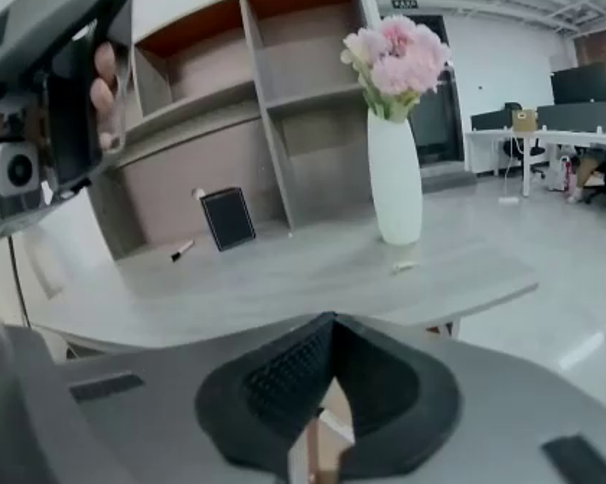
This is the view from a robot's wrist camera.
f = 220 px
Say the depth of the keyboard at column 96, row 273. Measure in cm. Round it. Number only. not in this picture
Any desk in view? yep
